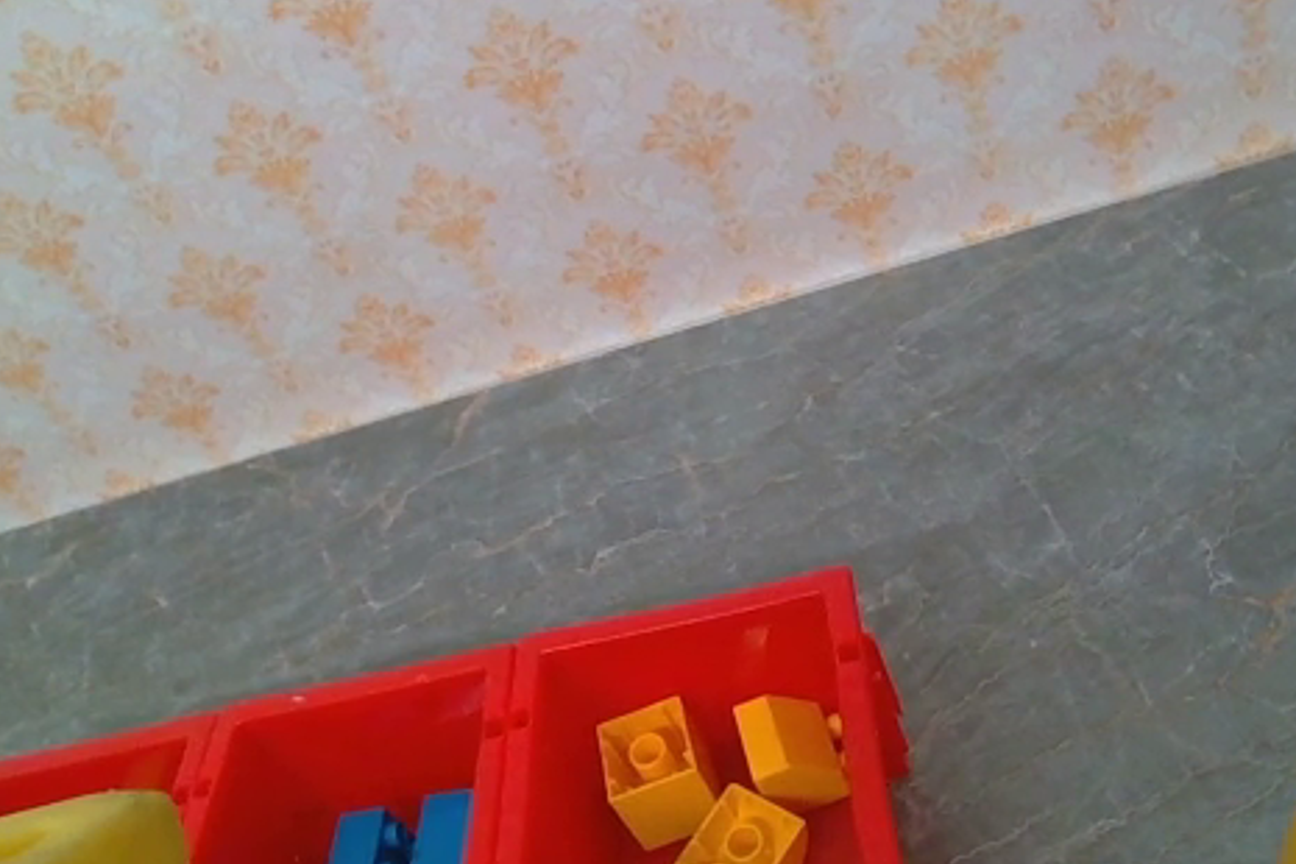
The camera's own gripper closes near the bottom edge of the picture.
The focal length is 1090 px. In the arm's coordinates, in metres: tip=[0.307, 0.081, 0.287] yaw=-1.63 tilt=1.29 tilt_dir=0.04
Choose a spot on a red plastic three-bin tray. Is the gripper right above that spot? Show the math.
Red plastic three-bin tray: pixel (257, 776)
Spot straight below the gripper: below the picture
Error right in the picture: about -0.251 m
Error up in the picture: about 0.160 m
Picture right, in the arm's axes = (cos(yaw), sin(yaw)) = (cos(-1.63), sin(-1.63)) = (-0.059, -0.998)
Picture up, in the arm's axes = (-sin(yaw), cos(yaw)) = (0.998, -0.059)
Move = error right * picture right + error up * picture up = -0.251 * (-0.059, -0.998) + 0.160 * (0.998, -0.059) = (0.174, 0.241) m
New position = tip + move = (0.307, 0.081) + (0.174, 0.241) = (0.481, 0.322) m
Distance to move = sqrt(0.174^2 + 0.241^2) = 0.297 m
Lined up (within 0.02 m)? 0.297 >= 0.02, so no
